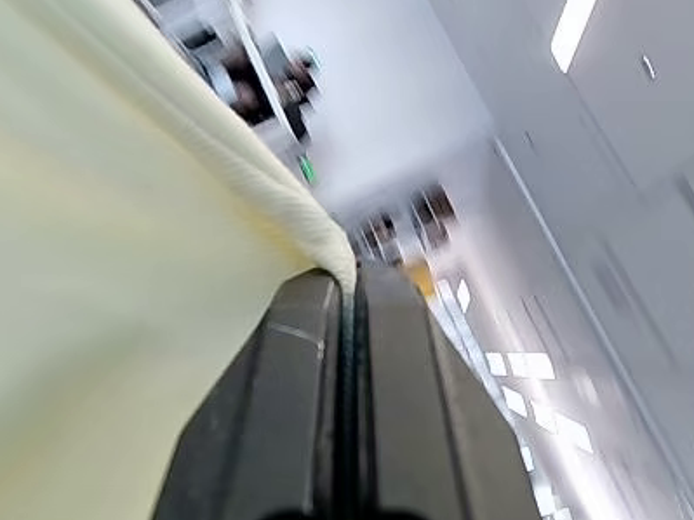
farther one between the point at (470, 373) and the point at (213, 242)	the point at (213, 242)
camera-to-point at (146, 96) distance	86 millimeters
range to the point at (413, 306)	73 millimeters
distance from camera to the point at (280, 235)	88 millimeters
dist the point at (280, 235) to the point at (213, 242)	17 millimeters
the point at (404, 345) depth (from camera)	67 millimeters
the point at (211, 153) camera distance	85 millimeters
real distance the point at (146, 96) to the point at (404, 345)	58 millimeters
